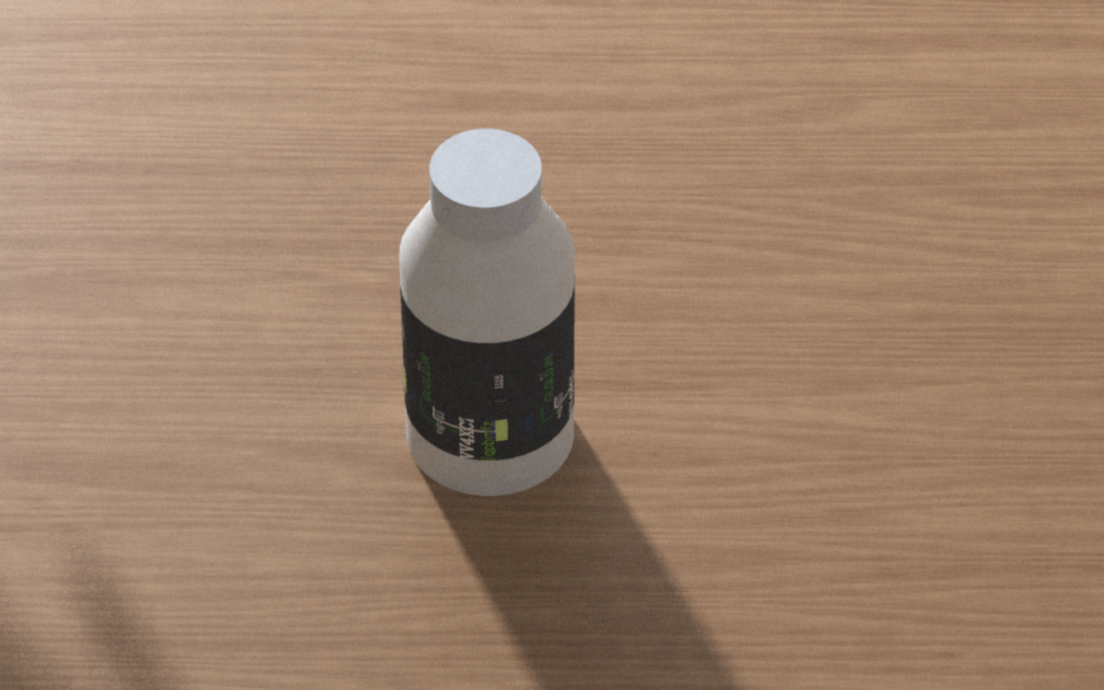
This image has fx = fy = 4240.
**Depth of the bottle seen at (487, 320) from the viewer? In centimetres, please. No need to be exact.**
114 cm.

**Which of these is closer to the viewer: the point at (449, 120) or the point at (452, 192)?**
The point at (452, 192).

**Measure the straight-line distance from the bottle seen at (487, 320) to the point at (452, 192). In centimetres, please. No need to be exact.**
4 cm.

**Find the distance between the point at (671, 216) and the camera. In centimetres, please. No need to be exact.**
127 cm.

